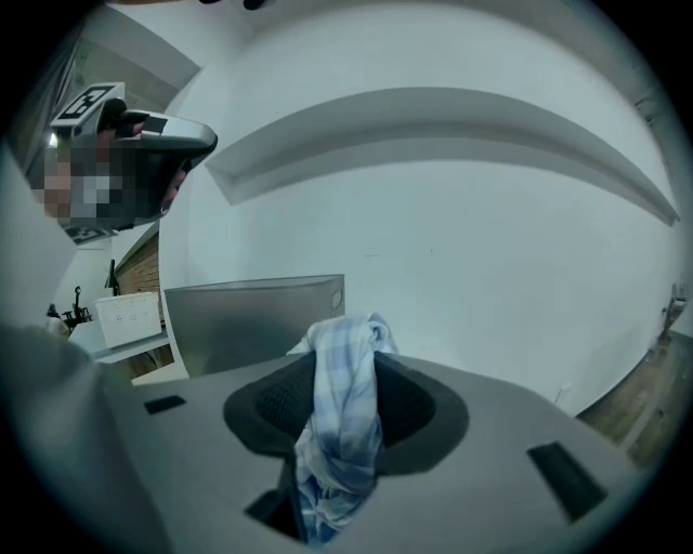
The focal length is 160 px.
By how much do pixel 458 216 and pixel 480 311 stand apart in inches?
10.99

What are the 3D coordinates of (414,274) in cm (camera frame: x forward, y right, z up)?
(43.9, 18.6, 0.5)

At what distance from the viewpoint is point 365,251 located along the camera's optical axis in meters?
0.468

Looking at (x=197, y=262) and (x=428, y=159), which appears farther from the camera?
(x=197, y=262)

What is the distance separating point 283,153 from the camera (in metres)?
0.514

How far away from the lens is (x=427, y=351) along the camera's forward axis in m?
0.438

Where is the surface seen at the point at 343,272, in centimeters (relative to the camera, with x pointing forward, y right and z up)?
(48.7, -1.1, 1.1)

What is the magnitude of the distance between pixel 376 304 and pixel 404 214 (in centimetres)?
27.1

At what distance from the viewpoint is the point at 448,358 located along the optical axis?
42.2 cm

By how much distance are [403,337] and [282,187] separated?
0.647 metres

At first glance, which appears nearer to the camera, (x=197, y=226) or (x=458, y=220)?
(x=458, y=220)

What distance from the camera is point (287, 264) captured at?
1.753 ft

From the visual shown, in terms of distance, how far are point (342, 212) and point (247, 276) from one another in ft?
1.432

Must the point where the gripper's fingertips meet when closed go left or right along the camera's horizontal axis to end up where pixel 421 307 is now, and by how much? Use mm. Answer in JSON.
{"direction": "right", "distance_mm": 218}

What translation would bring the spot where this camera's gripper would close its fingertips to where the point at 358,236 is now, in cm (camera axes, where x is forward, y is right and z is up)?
(36.5, 4.1, 16.9)

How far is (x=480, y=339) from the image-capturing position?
0.396 metres

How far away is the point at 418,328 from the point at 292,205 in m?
0.564

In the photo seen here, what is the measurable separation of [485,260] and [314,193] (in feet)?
1.845

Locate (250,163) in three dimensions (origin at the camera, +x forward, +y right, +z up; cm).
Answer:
(53.5, -39.6, 45.9)

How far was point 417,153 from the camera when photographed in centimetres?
41.3

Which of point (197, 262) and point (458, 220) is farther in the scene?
point (197, 262)

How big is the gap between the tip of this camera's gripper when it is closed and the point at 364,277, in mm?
374

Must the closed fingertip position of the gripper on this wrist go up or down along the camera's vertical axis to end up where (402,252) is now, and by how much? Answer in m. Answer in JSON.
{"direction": "up", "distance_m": 0.118}

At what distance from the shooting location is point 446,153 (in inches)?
15.35

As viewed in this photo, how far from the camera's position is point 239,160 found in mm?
499
